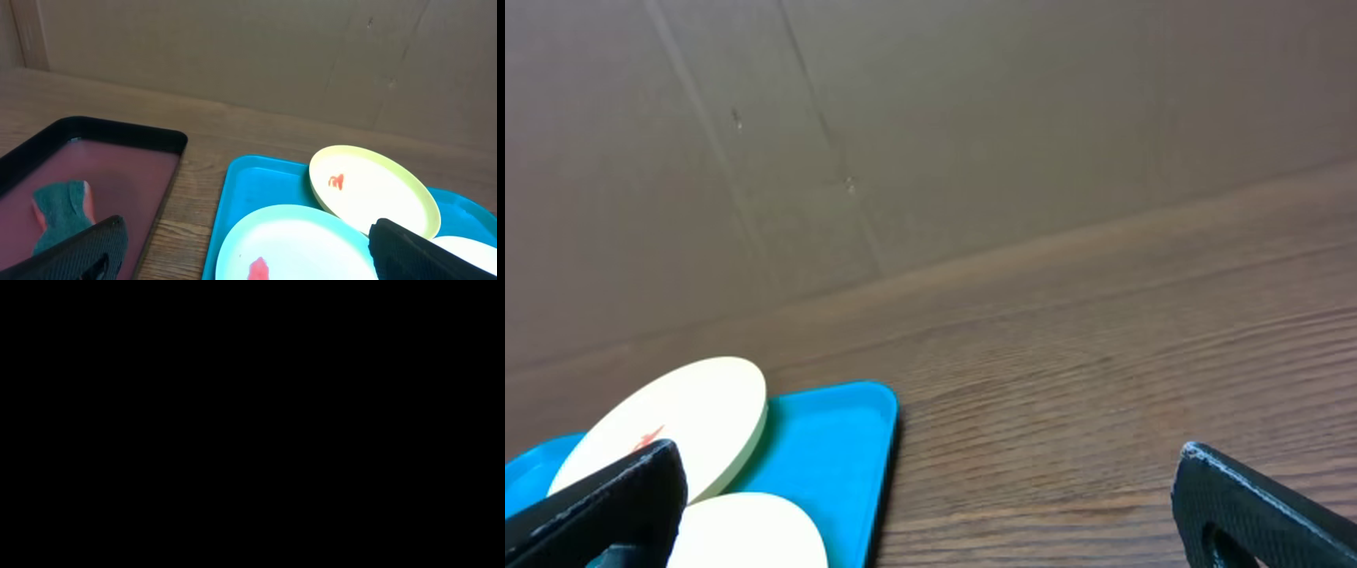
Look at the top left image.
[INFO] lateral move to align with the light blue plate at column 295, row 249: 5.2 cm to the right.
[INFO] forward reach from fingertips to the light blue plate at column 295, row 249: 13.1 cm.
